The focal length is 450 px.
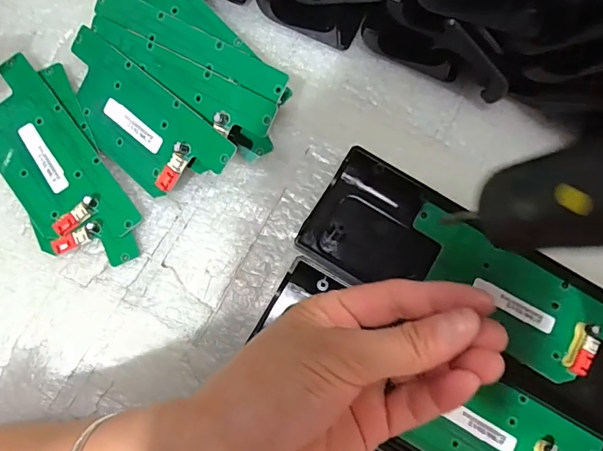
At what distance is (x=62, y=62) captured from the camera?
287 mm

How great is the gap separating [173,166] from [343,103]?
0.397 feet

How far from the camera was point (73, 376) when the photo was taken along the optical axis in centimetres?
24.6

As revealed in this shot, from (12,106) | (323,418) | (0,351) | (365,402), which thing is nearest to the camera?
(323,418)

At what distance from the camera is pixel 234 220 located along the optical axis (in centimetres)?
27.7

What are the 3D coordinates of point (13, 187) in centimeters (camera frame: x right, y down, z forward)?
(-17.7, -2.3, 26.2)

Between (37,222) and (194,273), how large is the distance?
10.0 centimetres

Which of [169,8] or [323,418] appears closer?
[323,418]

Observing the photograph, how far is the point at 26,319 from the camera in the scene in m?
0.247

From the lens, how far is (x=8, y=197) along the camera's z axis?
0.861ft

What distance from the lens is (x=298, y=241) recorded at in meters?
0.272

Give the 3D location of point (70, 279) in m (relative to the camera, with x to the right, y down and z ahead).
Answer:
(-0.139, 0.033, 0.257)

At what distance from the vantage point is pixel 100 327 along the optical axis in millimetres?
252

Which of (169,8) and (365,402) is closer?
(365,402)

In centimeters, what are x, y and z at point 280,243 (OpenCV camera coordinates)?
(-1.4, 1.1, 27.7)

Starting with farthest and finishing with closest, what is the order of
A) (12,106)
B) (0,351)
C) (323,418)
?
(12,106) > (0,351) > (323,418)

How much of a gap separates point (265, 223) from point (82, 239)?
0.111m

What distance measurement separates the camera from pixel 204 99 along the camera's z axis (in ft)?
0.845

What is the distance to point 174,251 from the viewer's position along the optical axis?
10.53 inches

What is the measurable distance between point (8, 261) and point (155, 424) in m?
0.163

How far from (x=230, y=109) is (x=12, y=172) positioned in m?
0.142

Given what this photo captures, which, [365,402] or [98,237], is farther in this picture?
[98,237]

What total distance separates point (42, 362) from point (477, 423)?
0.248m
